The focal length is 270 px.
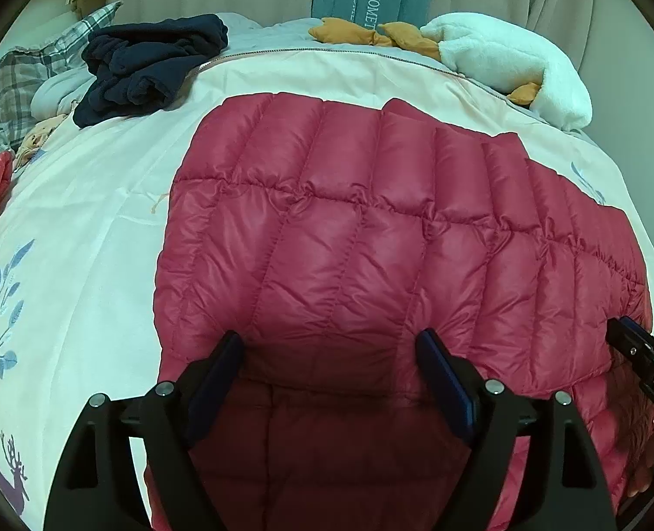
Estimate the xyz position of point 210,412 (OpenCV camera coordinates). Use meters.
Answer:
(-0.038, 0.048, 0.071)

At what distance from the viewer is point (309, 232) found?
0.113 metres

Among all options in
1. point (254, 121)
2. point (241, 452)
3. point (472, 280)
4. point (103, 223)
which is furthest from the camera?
point (103, 223)

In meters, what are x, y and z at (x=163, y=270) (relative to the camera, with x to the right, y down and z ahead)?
(-0.079, 0.002, 0.112)

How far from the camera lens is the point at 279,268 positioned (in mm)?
109

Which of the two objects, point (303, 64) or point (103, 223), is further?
point (303, 64)

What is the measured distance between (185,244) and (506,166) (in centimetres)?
18.6

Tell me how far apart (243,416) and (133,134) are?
1.322ft

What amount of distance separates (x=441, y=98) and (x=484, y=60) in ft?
0.835

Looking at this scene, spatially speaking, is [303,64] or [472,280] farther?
[303,64]

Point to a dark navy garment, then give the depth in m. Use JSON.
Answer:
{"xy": [147, 72], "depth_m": 0.270}

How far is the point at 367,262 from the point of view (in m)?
0.109

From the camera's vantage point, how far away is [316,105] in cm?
13.9

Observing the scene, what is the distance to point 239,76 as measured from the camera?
0.383 metres

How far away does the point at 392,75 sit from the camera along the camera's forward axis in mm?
383

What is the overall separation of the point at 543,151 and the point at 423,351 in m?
0.581

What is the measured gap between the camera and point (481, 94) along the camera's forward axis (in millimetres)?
383

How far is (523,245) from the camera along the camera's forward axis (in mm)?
111
